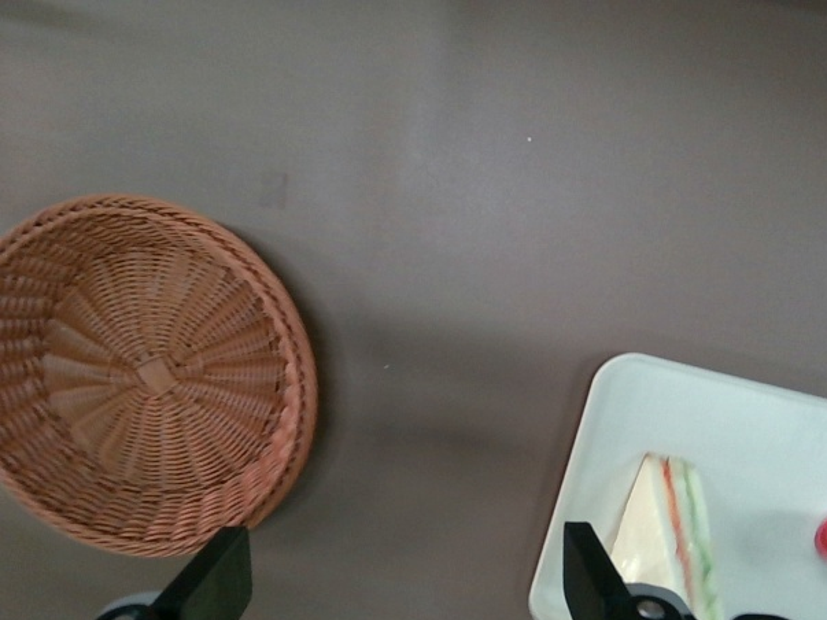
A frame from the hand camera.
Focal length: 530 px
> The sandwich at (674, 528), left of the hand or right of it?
right
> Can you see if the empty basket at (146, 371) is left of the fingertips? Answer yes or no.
yes
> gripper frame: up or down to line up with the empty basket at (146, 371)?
down
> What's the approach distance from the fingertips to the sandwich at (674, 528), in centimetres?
23.8 centimetres
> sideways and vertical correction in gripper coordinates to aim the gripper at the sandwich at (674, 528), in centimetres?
right by 19.8 centimetres, down by 14.3 centimetres
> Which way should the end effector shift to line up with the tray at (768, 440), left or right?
right
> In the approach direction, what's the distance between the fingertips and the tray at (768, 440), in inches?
11.0 inches
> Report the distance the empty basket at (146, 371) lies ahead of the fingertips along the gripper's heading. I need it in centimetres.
29.6 centimetres
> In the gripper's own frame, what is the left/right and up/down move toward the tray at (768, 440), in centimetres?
right by 29.4 centimetres, down by 8.4 centimetres
